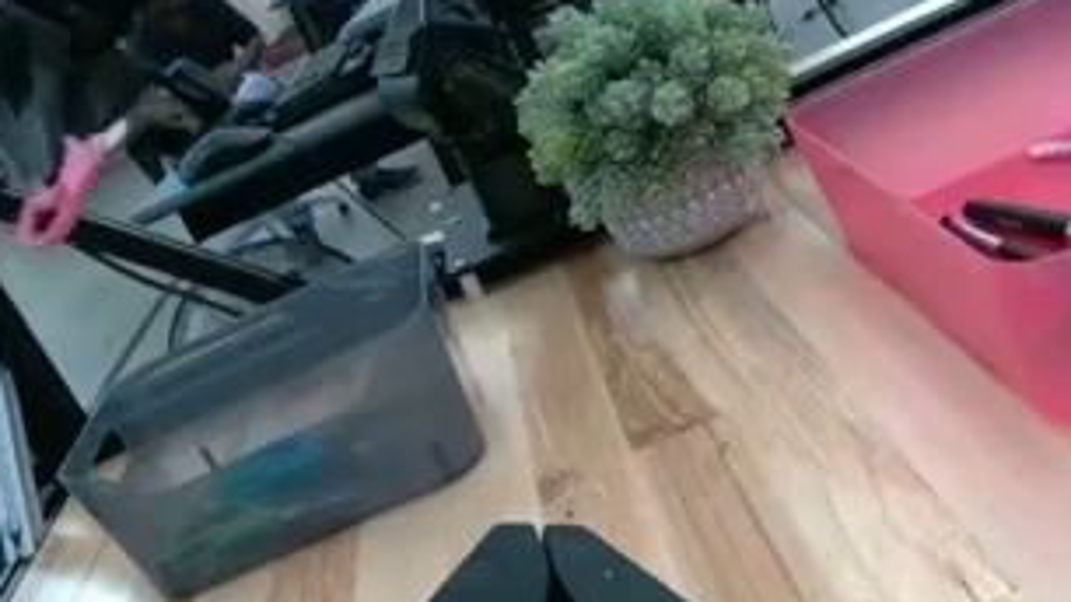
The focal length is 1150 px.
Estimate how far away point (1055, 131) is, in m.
0.561
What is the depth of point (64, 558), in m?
0.669
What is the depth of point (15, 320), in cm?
77.7
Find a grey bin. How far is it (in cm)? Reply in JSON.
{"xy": [299, 421], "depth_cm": 52.6}
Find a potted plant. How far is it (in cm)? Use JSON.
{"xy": [656, 92], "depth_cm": 56.5}
